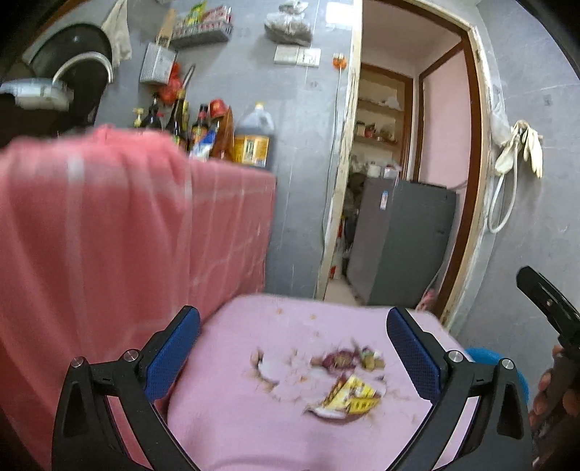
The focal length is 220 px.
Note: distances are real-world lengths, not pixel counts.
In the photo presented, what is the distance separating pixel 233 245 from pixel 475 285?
112.7cm

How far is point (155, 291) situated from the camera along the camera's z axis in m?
0.137

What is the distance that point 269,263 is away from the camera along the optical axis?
2.732 ft

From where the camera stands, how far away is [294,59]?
61.2 centimetres

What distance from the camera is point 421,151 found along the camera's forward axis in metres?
1.612

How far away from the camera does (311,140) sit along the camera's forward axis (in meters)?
0.711

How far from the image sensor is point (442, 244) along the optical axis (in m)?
1.162

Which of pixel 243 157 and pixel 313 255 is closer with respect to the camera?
pixel 243 157

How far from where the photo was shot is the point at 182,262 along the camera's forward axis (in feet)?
0.555

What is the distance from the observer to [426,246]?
1.166m

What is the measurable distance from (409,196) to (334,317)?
0.982 metres

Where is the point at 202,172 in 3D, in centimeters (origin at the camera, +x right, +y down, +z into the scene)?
(-7.9, -6.5, 18.0)

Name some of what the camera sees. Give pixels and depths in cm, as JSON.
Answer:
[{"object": "grey cabinet", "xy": [402, 242], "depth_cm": 116.1}, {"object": "pink cloth", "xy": [235, 416], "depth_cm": 16.9}, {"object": "oil jug", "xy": [253, 137], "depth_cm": 63.7}, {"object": "crumpled yellow wrapper", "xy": [353, 395], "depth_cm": 19.5}]

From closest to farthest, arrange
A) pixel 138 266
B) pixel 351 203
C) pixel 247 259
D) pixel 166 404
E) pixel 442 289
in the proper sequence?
1. pixel 138 266
2. pixel 166 404
3. pixel 247 259
4. pixel 442 289
5. pixel 351 203

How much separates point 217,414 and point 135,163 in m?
0.229

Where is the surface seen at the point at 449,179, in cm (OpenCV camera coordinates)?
(110.2, -45.8, 121.7)

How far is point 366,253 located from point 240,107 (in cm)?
112.0

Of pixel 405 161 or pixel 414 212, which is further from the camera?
pixel 405 161
